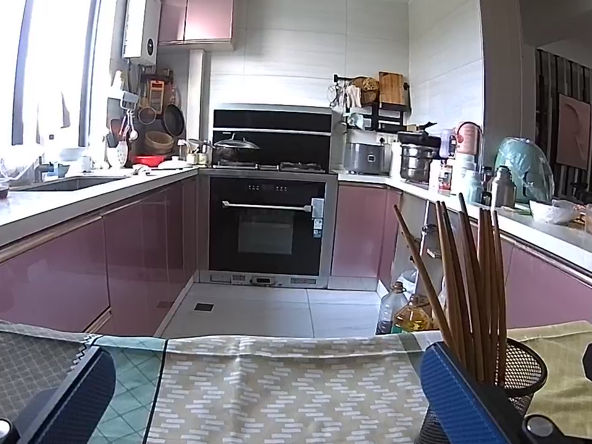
I need the width of the oven located at 270,220. In m, please. Answer: 0.81
How far away does the oven located at 270,220 sit from the point where this was shot in m? Answer: 2.45
